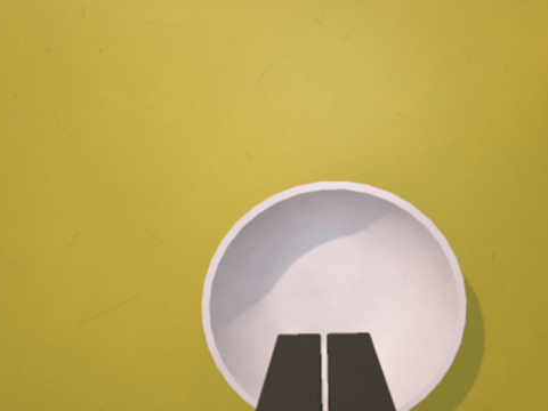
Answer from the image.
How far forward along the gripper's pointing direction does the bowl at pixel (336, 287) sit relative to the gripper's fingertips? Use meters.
0.099 m
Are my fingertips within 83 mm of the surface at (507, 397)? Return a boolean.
False
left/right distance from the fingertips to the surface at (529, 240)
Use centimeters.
Right 9.8 cm
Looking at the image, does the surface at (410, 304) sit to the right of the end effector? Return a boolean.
True
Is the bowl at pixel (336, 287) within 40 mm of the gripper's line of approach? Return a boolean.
True
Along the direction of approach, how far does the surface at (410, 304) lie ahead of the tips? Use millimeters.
93 mm
